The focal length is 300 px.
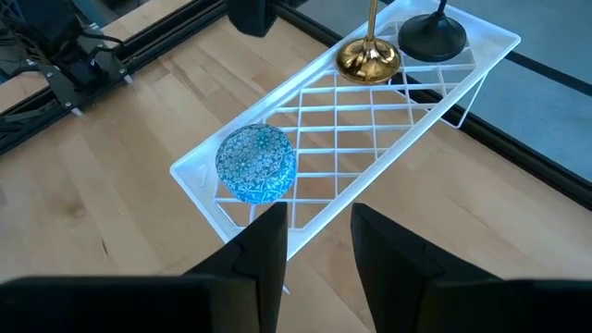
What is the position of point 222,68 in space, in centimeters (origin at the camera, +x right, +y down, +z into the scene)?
(-13.4, -17.9, 55.6)

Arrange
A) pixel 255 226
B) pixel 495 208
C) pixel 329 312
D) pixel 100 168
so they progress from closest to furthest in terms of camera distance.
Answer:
pixel 255 226 → pixel 329 312 → pixel 495 208 → pixel 100 168

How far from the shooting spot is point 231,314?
0.043 meters

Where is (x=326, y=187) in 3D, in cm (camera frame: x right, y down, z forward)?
(4.4, 3.0, 41.5)

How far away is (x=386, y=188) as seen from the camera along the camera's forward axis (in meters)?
0.404

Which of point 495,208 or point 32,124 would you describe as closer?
point 495,208

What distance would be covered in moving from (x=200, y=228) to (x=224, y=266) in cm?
37.0

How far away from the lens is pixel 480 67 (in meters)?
0.298

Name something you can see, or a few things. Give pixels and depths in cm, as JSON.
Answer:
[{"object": "blue patterned round bowl", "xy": [256, 164], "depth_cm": 22.9}]

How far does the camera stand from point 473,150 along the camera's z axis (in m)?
0.416

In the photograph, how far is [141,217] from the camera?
425 mm

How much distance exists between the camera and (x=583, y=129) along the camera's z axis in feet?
4.257

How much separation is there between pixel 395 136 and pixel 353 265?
19.7cm

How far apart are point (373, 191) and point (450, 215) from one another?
0.099 metres

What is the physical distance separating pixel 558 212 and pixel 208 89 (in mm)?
541

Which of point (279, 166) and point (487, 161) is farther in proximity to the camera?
point (487, 161)

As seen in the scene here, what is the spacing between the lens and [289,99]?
1.018ft

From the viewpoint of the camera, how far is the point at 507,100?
1415 mm
